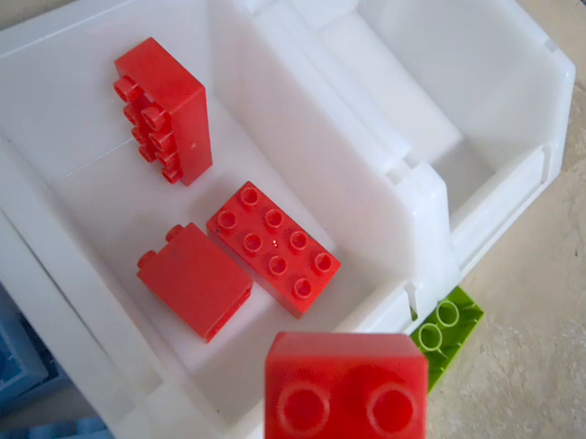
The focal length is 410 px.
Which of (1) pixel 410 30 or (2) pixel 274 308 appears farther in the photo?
(1) pixel 410 30

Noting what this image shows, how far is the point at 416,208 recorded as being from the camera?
16.1cm

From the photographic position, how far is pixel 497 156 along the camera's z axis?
258 millimetres

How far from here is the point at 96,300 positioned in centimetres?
13.3

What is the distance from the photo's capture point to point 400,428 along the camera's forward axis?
70 millimetres

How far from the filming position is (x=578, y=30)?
0.330 metres

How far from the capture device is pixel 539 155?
225 mm

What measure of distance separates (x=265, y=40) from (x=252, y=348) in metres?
0.133

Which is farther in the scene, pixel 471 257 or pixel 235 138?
pixel 235 138

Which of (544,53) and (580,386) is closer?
(544,53)

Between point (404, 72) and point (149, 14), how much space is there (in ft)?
0.555

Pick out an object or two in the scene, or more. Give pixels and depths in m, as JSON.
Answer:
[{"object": "containers", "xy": [493, 79], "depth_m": 0.233}, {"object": "red legos", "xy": [272, 247], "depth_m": 0.207}]

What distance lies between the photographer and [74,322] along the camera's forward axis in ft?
0.430

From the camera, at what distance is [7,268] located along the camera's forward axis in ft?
0.441

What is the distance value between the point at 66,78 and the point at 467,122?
0.731ft

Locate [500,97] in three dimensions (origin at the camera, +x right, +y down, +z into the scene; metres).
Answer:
(0.125, -0.068, 0.236)

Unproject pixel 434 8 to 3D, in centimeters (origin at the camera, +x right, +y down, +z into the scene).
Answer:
(8.5, -11.7, 24.2)

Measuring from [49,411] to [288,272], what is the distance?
0.115 m
